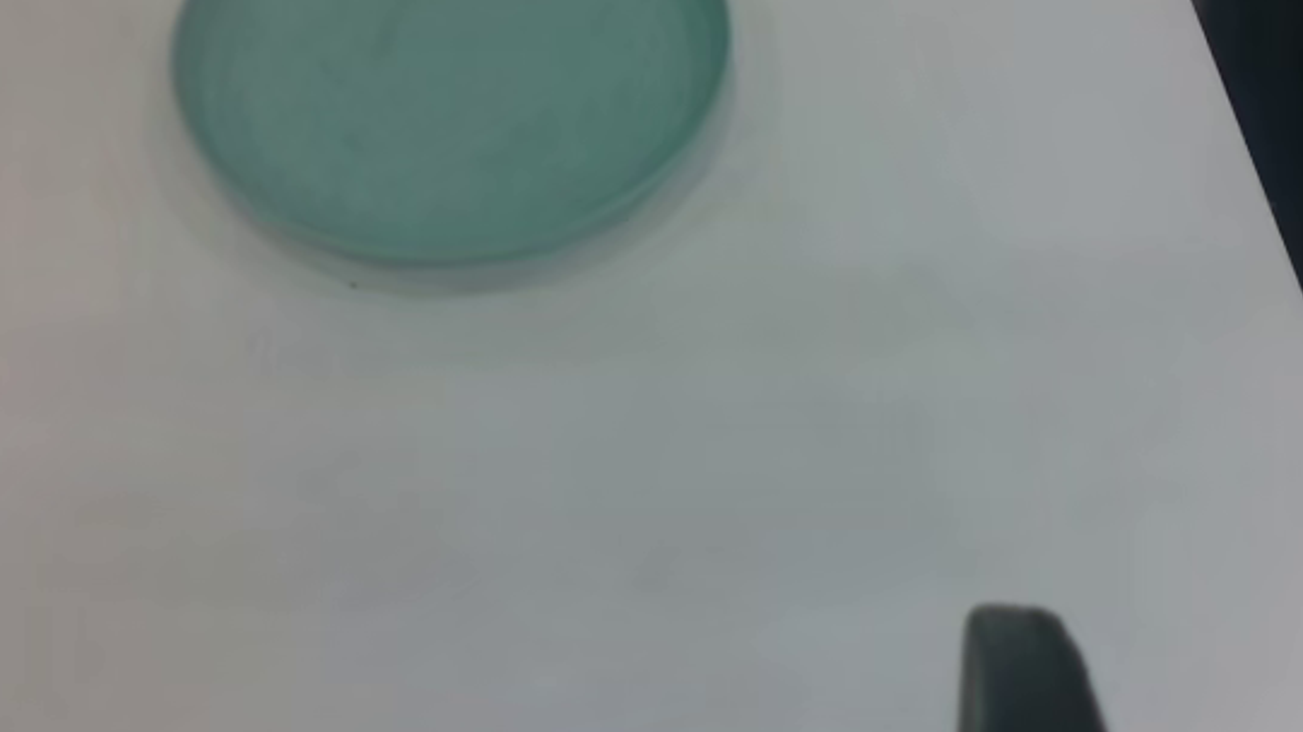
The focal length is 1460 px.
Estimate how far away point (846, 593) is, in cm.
45.8
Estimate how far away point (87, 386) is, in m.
0.490
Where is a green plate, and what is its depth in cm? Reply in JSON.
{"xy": [451, 49], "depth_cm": 56.1}
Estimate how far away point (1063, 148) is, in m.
0.547
